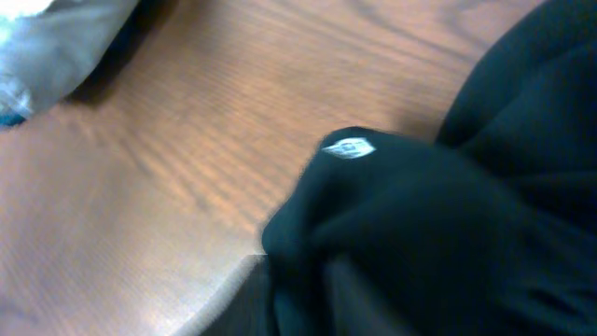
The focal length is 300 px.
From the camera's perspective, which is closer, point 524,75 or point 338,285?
point 338,285

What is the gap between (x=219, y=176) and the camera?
280mm

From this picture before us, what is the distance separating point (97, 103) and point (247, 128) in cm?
21.2

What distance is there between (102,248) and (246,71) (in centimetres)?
23.0

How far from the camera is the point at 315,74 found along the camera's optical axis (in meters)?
0.28

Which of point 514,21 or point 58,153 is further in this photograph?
point 58,153

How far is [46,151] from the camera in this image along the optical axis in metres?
0.37

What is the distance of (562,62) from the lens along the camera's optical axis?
188mm

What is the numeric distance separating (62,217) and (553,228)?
0.43 m

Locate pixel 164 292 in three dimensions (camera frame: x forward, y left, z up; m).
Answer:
(0.267, 0.116, -0.112)

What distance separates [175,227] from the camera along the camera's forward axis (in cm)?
28.1

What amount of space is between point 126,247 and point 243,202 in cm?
13.2

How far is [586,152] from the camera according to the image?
175mm

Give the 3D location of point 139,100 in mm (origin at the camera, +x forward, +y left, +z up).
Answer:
(340, 176, 75)

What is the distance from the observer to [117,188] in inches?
12.44

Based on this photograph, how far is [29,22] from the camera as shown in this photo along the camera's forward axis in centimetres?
28.9

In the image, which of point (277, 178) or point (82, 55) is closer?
point (277, 178)
